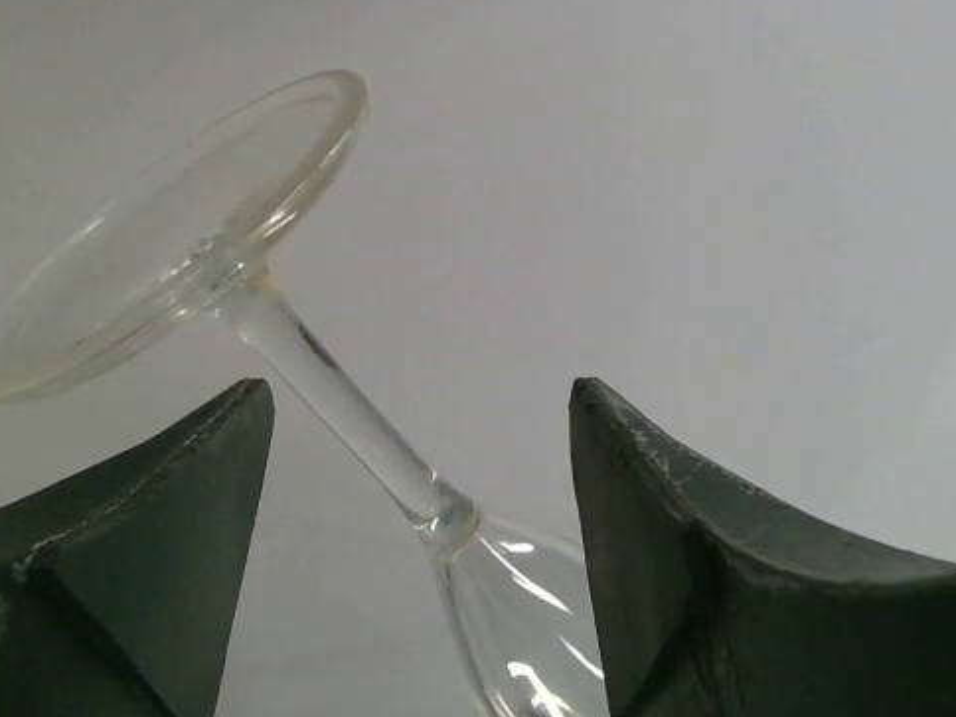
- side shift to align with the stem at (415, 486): 2.3 centimeters left
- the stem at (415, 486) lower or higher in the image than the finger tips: lower
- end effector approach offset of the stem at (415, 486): 16.5 centimeters
